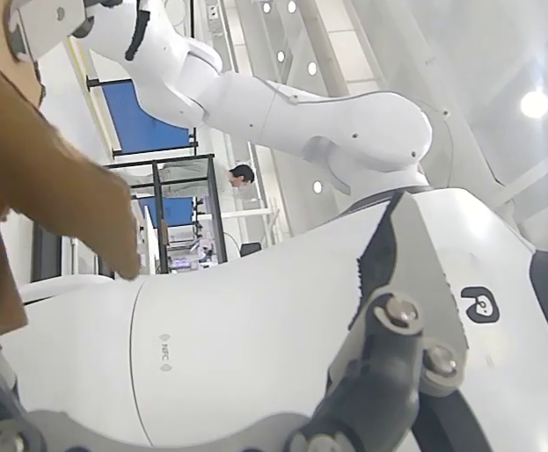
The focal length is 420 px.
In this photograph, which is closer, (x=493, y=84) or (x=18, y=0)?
(x=18, y=0)

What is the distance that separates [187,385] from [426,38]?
17.515ft

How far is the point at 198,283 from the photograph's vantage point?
0.509 meters

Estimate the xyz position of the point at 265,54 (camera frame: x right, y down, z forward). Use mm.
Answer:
(-95, -2612, 6363)

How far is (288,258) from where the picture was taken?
0.490 meters

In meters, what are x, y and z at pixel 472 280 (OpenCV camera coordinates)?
(0.173, 0.046, 0.429)

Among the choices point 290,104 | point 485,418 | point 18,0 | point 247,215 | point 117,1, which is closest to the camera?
point 18,0

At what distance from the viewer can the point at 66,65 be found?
3138 mm

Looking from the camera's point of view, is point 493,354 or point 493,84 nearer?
point 493,354

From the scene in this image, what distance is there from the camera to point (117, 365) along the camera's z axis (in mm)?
460

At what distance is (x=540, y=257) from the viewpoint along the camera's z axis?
20.44 inches

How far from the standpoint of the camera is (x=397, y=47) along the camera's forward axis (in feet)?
17.064

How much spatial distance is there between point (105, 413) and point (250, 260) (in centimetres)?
23.4

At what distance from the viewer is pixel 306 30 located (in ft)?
19.666

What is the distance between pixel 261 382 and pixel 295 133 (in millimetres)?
308

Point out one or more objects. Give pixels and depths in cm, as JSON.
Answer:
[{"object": "small black logo", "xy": [479, 307], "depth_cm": 41.8}]

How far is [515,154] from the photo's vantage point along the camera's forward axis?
4.520 meters

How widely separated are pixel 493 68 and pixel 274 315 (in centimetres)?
481.9
